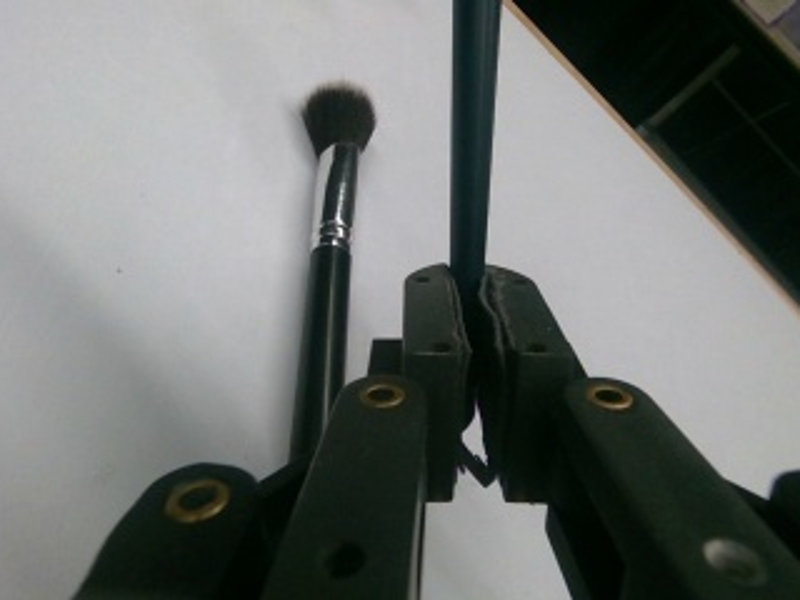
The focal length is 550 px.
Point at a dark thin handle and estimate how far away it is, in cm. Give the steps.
Location: (321, 363)
Edge pixels: (302, 351), (344, 355)
Size in the image = √((344 − 302)² + (355 − 351)²) = 42 px
True size ≈ 1.0 cm
Depth = focal length × true size / size in the image = 550 × 1.0 / 42 = 13.1 cm
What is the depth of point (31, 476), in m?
0.10
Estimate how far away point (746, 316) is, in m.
0.33
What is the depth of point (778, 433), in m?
0.27
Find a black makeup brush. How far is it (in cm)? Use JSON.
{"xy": [338, 111], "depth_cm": 18.6}
